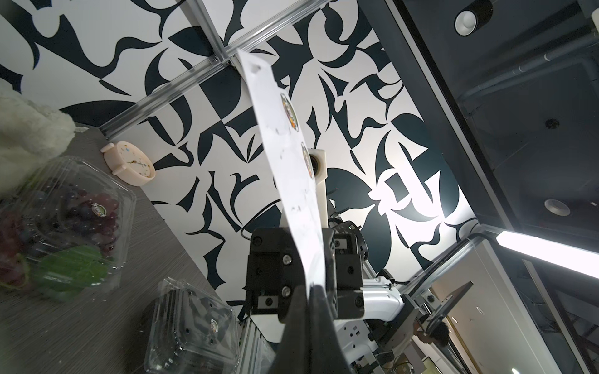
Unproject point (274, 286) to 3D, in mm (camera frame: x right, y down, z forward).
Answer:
(-24, 78, 164)

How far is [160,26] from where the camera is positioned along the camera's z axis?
0.50 meters

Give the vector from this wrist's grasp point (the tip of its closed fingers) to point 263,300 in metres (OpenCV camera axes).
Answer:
(-0.032, 0.037, 0.066)

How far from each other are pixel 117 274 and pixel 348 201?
25.14 inches

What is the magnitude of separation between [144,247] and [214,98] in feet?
1.55

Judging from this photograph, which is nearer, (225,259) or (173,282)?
(173,282)

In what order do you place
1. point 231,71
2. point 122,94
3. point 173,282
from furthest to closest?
point 231,71 > point 122,94 > point 173,282

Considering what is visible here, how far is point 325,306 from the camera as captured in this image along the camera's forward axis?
0.263ft

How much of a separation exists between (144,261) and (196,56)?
56.9cm

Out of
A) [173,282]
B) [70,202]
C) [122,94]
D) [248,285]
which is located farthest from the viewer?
[122,94]

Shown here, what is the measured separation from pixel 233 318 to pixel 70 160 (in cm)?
44.1

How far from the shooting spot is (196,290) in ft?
1.47

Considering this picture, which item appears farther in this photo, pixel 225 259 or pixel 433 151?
pixel 433 151

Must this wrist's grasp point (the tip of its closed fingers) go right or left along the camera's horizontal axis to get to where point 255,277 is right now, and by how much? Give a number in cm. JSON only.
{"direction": "left", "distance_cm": 4.0}

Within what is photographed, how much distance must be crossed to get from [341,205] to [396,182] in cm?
22.6

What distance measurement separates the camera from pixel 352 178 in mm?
770

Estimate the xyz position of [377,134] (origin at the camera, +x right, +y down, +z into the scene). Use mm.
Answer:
(269, -158, 776)

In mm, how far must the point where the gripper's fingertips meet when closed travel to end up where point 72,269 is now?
367

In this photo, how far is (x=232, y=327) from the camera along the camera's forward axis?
1.613 ft

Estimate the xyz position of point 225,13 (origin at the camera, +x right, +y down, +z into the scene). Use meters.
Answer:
(-0.220, -0.431, 0.577)

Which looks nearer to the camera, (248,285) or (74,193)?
(248,285)

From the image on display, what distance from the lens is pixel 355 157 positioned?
0.77 m

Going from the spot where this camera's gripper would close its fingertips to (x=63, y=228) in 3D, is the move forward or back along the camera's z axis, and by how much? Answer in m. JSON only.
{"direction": "forward", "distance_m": 0.190}

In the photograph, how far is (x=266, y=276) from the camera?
0.17 metres

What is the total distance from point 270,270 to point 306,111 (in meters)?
0.65

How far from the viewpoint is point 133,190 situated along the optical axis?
58.5cm

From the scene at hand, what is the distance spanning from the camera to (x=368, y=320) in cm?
39.1
